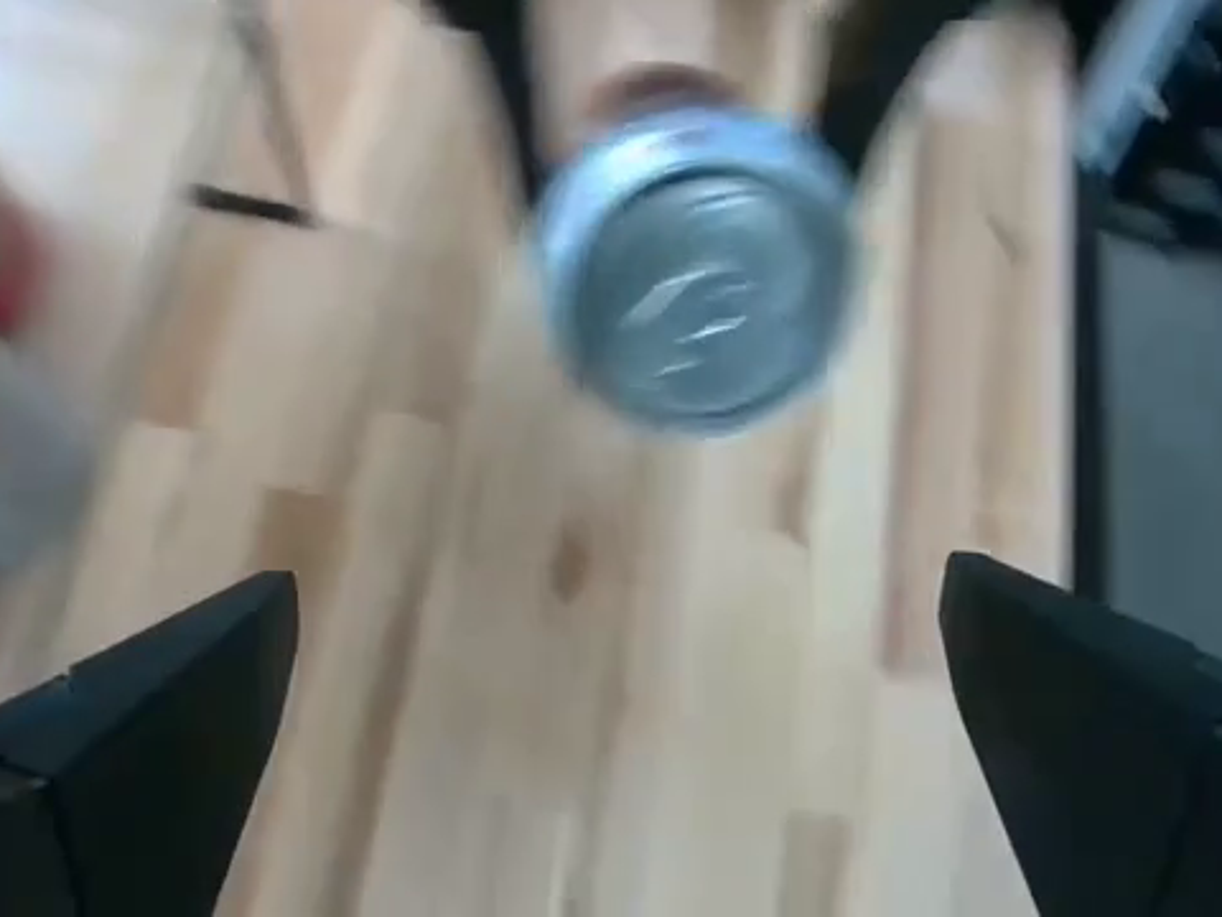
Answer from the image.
required jaw opening for the silver-topped can at pixel (691, 217) = 6 cm
the silver-topped can at pixel (691, 217) z distance from camera = 14 cm
